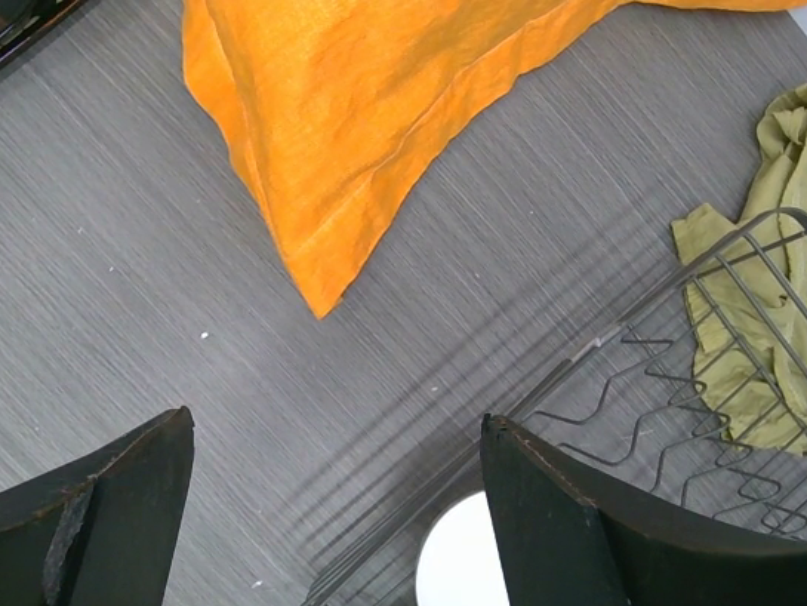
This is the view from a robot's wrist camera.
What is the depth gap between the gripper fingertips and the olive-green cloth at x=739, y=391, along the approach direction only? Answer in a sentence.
Counting only the direction the gripper points, the olive-green cloth is ahead of the jaw tips by 180 millimetres.
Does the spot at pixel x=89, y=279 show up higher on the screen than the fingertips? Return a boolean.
True.
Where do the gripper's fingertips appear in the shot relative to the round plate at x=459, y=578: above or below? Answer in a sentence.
The gripper's fingertips appear above the round plate at x=459, y=578 in the shot.
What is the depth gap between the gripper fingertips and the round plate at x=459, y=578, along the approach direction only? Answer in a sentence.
Counting only the direction the gripper points, the round plate at x=459, y=578 is ahead of the jaw tips by 39 millimetres.
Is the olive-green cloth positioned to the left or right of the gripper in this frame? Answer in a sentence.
With the gripper as reference, the olive-green cloth sits to the right.
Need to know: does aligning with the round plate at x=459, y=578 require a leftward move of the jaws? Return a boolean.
False
